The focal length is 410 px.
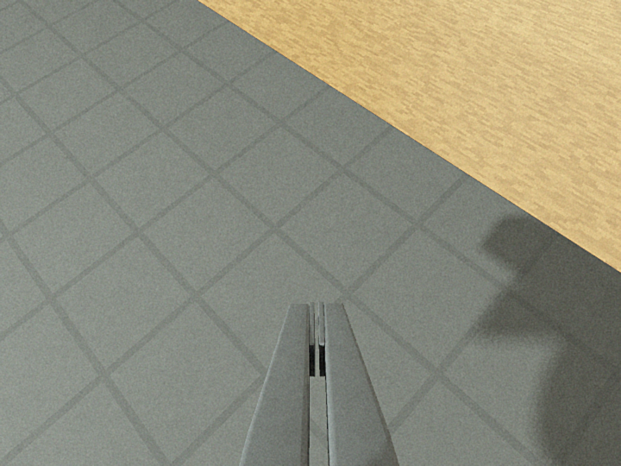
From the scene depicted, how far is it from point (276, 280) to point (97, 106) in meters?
0.166

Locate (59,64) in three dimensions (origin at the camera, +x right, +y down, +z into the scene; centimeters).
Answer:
(-16.9, -11.3, 27.8)

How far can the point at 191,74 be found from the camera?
0.264 m

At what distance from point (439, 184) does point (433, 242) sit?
0.111 ft

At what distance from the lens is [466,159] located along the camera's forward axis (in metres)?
1.318

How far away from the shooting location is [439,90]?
4.828 ft

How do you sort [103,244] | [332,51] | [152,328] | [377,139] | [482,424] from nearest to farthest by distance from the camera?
[482,424]
[152,328]
[103,244]
[377,139]
[332,51]

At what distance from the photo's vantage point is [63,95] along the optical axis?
263 millimetres

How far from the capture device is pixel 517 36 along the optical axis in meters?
1.578

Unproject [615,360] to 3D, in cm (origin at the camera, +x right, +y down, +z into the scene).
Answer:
(12.1, 5.0, 16.4)

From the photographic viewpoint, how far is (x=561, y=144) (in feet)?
4.327

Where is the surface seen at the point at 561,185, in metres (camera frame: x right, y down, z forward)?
(0.756, -0.144, 1.246)

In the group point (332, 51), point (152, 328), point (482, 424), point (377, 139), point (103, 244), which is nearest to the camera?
point (482, 424)

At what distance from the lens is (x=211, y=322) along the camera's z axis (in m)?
0.183

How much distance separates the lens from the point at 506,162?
1.300 m

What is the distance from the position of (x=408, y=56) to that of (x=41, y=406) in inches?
65.06

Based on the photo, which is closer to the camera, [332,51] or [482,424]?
[482,424]

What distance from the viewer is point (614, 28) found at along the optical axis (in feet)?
5.127

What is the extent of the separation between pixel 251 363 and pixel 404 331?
0.066 meters

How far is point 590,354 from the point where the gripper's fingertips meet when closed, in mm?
127

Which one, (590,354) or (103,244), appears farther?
(103,244)

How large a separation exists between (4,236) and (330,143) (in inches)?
6.97

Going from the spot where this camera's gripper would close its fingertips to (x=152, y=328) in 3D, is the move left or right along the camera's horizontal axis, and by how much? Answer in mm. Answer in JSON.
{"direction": "left", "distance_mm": 72}

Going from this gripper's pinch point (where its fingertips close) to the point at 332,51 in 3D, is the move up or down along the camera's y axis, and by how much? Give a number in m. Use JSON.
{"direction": "up", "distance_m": 0.730}

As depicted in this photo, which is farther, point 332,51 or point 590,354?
point 332,51

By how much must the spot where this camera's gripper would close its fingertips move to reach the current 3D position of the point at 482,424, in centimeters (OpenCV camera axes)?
(6.4, 5.0, 4.8)

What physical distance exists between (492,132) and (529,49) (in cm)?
44.7
